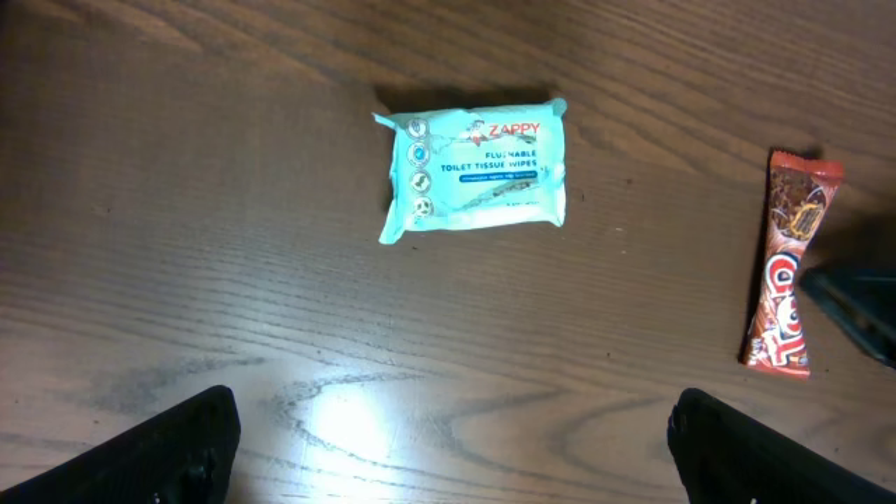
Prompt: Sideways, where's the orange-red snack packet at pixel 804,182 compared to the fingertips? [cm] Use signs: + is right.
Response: 28.6

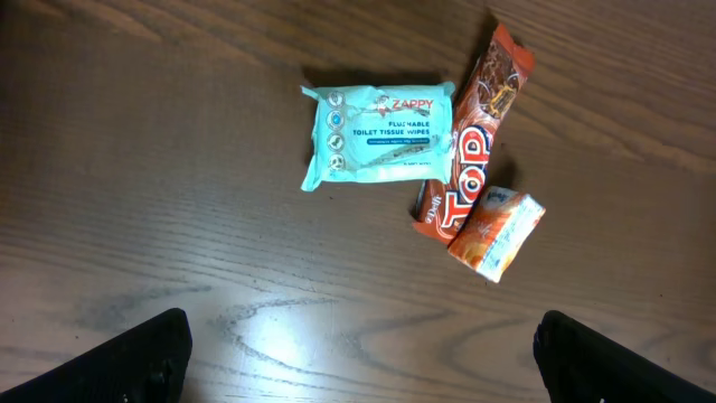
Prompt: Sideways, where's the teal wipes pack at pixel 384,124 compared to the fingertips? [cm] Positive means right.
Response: 1.8

